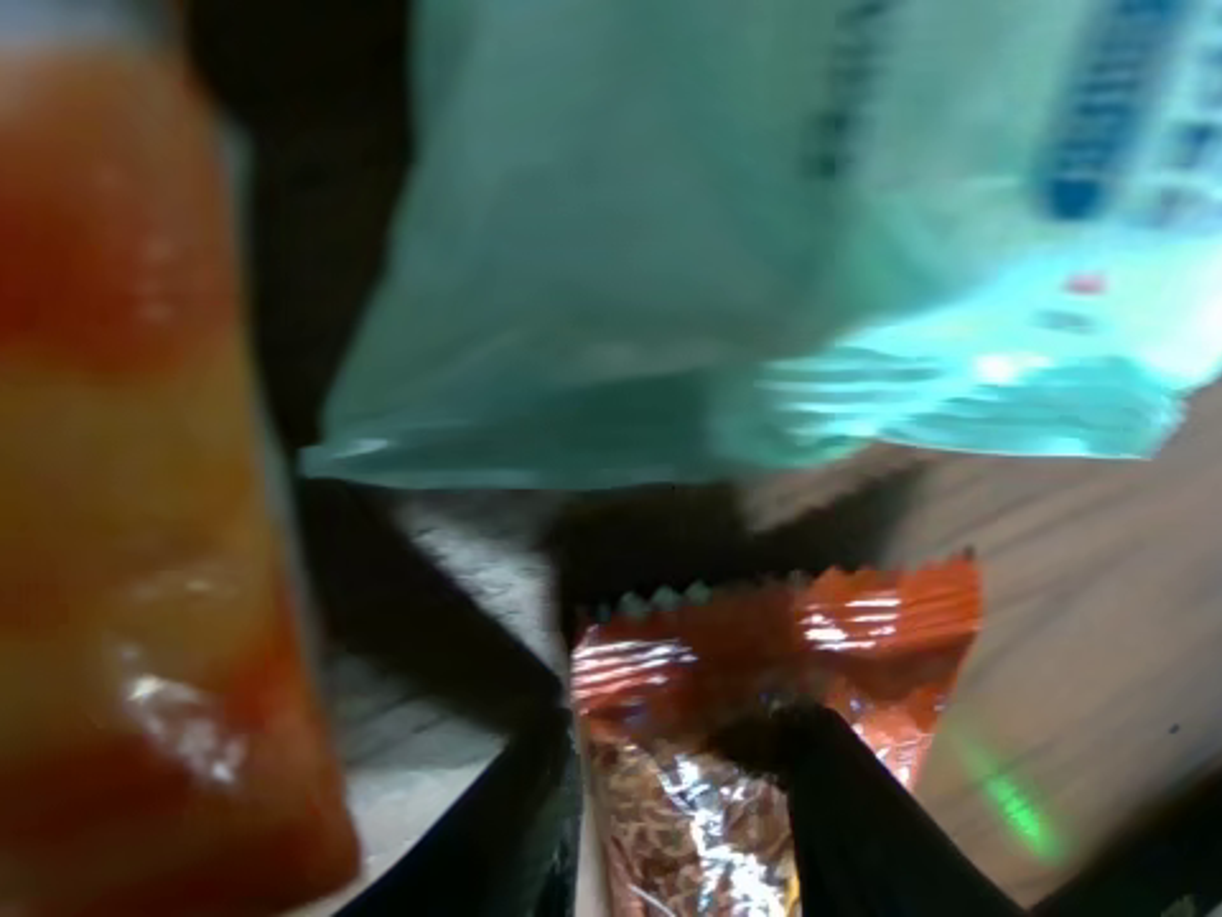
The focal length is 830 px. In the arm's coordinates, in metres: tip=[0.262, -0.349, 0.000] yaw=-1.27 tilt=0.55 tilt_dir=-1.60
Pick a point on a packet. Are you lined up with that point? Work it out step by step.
Packet: at (851, 640)
Going straight down, the gripper lands at: (670, 752)
Offset right in the picture ~ 0.021 m
Offset up in the picture ~ 0.011 m
Picture right, in the arm's axes = (cos(yaw), sin(yaw)) = (cos(-1.27), sin(-1.27)) = (0.296, -0.955)
Picture up, in the arm's axes = (-sin(yaw), cos(yaw)) = (0.955, 0.296)
Move = offset right * picture right + offset up * picture up = 0.021 * (0.296, -0.955) + 0.011 * (0.955, 0.296) = (0.017, -0.017) m
New position = tip + move = (0.262, -0.349) + (0.017, -0.017) = (0.279, -0.366) m
Distance to move = sqrt(0.017**2 + (-0.017)**2) = 0.024 m
Lined up (within 0.02 m)? 0.024 >= 0.02, so no
